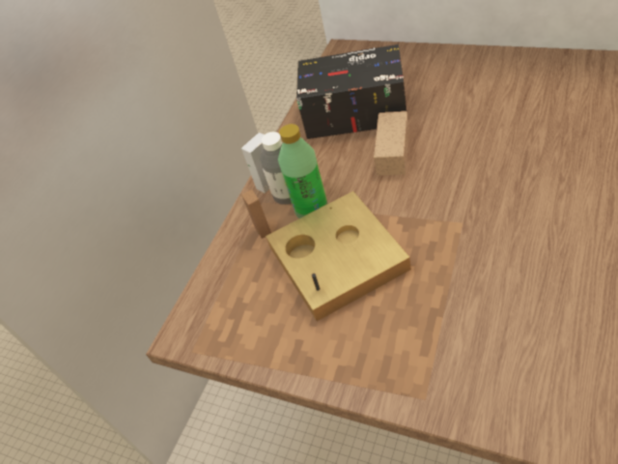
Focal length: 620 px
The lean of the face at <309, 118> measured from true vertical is 0°.
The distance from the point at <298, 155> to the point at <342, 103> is 0.216m.
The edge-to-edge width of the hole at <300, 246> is 0.048m.
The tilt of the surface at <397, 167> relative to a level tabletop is 90°.
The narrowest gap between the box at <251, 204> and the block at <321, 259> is 0.026m.
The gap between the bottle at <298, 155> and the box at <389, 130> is 0.098m.
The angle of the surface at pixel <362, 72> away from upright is 90°.
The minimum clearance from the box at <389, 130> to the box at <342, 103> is 0.008m.
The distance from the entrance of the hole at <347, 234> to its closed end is 0.013m.
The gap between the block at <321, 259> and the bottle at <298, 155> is 0.008m.
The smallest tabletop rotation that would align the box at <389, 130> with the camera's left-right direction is 81°.
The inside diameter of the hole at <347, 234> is 0.037m.
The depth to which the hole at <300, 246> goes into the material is 0.026m.
